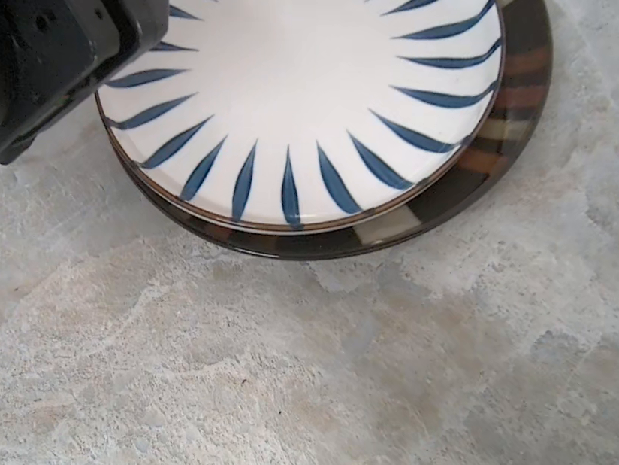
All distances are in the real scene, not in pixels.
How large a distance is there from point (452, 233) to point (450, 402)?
0.074 metres

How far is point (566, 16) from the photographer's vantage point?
0.305 meters

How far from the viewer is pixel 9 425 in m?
0.216

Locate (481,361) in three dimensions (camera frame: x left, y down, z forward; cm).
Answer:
(-7.3, 5.4, 22.8)

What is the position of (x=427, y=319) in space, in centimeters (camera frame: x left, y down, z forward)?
(-5.1, 3.9, 23.7)

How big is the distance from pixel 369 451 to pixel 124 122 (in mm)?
184

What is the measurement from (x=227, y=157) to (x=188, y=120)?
3.1 centimetres

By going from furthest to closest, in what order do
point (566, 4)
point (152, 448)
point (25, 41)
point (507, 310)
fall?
point (566, 4) > point (507, 310) > point (152, 448) > point (25, 41)

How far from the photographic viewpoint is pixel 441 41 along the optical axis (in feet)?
0.884

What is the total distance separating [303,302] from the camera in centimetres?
24.0

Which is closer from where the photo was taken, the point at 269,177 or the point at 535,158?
the point at 269,177

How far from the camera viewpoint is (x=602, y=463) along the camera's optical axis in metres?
0.212

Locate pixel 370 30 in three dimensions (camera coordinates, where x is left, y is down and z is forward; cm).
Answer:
(-2.8, -9.4, 27.7)

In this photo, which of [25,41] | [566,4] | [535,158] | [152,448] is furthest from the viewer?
[566,4]

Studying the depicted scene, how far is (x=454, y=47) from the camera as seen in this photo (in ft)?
0.873

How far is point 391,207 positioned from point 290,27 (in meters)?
0.117

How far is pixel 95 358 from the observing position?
22.9 cm

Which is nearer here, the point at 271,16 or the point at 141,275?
the point at 141,275

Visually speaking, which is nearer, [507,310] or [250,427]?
[250,427]

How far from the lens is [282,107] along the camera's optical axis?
259 mm

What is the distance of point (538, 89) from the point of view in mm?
255

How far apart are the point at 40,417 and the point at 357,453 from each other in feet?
0.483

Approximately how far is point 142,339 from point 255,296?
0.058 m
